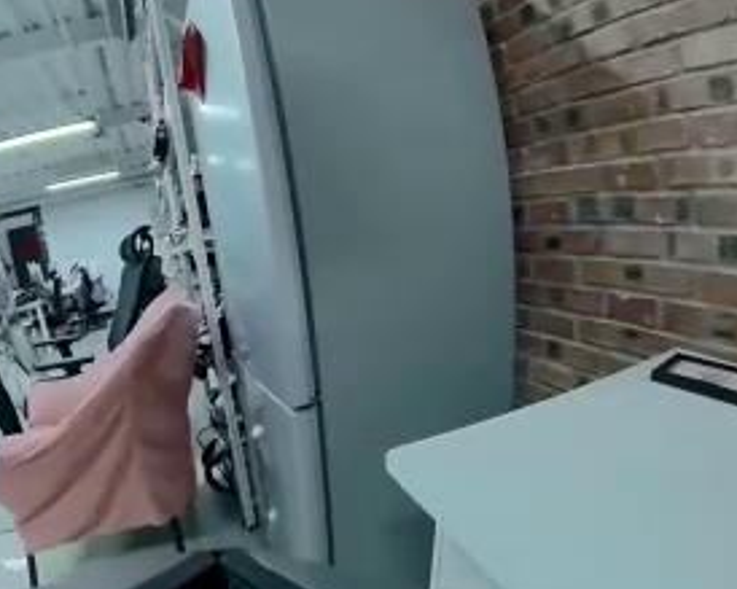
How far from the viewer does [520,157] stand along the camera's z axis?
3.121 ft

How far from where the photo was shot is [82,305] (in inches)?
123.27

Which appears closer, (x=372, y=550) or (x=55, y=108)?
(x=372, y=550)

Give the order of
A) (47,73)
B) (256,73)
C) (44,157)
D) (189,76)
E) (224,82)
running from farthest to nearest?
(44,157) → (47,73) → (189,76) → (224,82) → (256,73)

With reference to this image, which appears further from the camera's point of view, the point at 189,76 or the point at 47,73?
the point at 47,73

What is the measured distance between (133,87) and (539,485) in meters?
4.212

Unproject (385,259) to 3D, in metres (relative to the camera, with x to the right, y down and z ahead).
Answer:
(0.032, -0.063, 0.759)

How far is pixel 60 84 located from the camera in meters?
2.771

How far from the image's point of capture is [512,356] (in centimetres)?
97.2

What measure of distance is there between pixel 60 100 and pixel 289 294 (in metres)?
3.990

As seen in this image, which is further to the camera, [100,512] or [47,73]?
[47,73]

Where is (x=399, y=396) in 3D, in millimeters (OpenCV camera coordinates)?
(66, 198, 807)

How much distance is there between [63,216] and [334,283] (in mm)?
3756

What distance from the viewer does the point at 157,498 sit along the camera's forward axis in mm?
871

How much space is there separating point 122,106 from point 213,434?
3.371m

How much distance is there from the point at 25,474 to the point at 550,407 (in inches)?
43.10

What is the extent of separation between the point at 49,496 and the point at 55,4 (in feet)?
10.214

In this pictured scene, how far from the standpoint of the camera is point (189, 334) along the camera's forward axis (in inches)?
37.88

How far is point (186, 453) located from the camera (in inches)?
40.42

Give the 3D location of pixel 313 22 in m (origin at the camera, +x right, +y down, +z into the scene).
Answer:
(-0.066, -0.470, 0.659)

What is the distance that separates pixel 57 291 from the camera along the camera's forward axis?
3.024 m

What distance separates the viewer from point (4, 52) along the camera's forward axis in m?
2.038

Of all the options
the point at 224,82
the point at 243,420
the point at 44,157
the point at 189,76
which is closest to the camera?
the point at 224,82
